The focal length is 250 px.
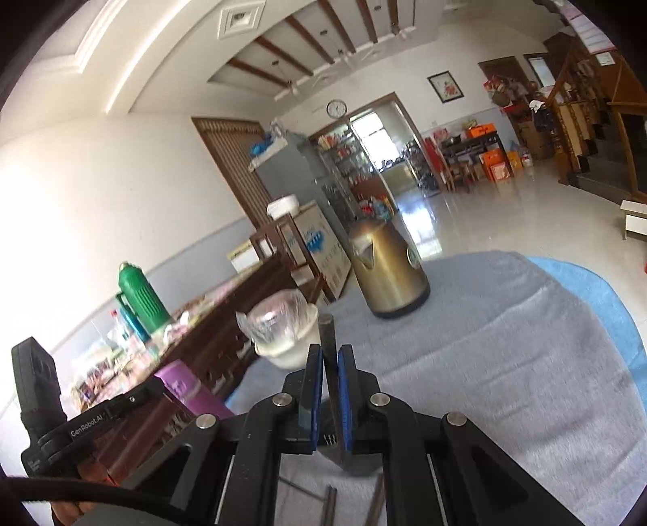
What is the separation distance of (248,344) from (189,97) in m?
2.772

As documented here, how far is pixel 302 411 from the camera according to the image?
0.078 meters

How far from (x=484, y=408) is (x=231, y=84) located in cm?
345.8

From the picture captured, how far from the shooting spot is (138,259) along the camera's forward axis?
4.362 feet

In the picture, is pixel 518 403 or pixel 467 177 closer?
pixel 518 403

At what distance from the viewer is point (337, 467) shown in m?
0.283

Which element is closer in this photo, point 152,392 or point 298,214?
point 152,392

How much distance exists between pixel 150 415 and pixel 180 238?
1.650 m

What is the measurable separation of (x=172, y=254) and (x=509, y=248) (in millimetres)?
2526

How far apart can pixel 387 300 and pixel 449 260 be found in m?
0.244

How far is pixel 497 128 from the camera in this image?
2.944 metres

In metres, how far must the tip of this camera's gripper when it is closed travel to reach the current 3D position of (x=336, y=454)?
0.179

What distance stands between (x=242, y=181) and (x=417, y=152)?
317.5 cm

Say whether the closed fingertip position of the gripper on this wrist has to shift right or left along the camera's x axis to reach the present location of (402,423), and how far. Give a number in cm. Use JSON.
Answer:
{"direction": "right", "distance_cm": 2.3}

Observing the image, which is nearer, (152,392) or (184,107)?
(152,392)

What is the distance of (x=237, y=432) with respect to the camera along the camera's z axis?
69 mm

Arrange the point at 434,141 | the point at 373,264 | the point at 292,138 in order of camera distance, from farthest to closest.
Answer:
the point at 434,141
the point at 292,138
the point at 373,264

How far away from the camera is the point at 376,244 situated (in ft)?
1.611

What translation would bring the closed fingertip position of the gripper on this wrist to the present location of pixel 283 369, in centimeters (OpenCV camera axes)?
(-11.1, 17.0, 45.6)

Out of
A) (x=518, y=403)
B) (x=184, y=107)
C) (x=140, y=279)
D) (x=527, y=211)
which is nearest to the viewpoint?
(x=518, y=403)

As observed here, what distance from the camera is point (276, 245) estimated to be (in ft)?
5.603

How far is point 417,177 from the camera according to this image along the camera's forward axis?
4179 mm

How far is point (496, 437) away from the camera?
0.657 ft

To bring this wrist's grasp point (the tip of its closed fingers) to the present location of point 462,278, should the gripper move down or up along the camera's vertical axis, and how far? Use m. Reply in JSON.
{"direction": "up", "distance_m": 0.052}

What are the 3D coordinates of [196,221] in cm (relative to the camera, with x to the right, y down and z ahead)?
(-113.8, -55.7, 188.8)

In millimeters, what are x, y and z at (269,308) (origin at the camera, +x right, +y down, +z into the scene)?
(-130, 52, 542)

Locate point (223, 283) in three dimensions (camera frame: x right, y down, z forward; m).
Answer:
(-0.473, -0.008, 1.056)
